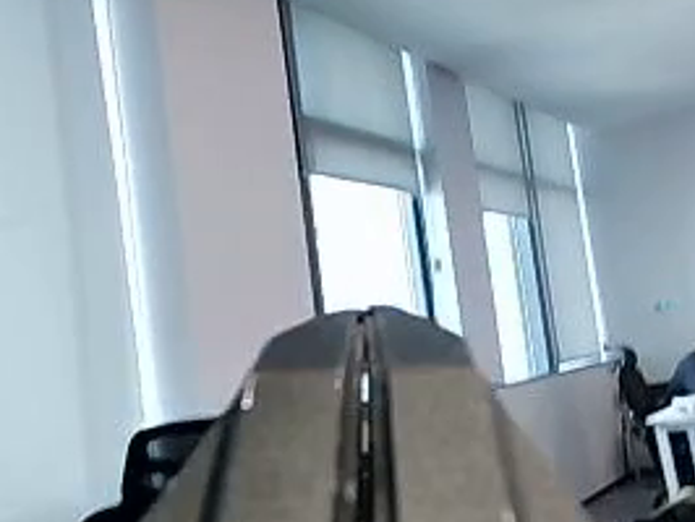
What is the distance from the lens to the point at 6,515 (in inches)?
67.05

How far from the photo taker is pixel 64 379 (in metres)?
1.860

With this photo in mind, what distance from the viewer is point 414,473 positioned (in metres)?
0.065

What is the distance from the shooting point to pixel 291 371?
0.078 metres

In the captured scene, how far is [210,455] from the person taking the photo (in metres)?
0.069

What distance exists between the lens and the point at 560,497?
0.212ft

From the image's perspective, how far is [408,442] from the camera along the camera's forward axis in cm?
6.8
